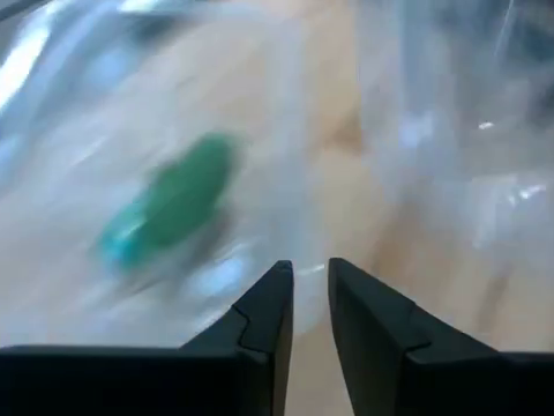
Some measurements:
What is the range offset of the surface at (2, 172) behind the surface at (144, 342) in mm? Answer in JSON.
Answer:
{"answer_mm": 63}
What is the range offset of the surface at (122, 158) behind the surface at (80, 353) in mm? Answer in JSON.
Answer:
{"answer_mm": 363}
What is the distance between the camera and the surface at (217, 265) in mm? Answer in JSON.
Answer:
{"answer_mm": 350}
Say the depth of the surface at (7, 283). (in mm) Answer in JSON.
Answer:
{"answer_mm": 315}
